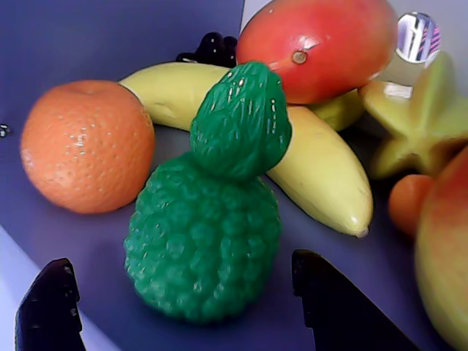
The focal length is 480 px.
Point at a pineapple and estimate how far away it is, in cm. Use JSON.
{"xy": [205, 248], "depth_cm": 11.5}
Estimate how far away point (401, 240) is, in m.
0.190
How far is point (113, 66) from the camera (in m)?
0.262
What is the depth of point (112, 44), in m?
0.266
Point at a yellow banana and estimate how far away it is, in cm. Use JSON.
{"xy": [322, 175], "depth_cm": 18.3}
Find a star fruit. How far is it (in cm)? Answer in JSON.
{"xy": [421, 124], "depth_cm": 18.6}
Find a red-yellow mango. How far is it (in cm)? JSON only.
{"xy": [322, 47], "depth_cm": 18.0}
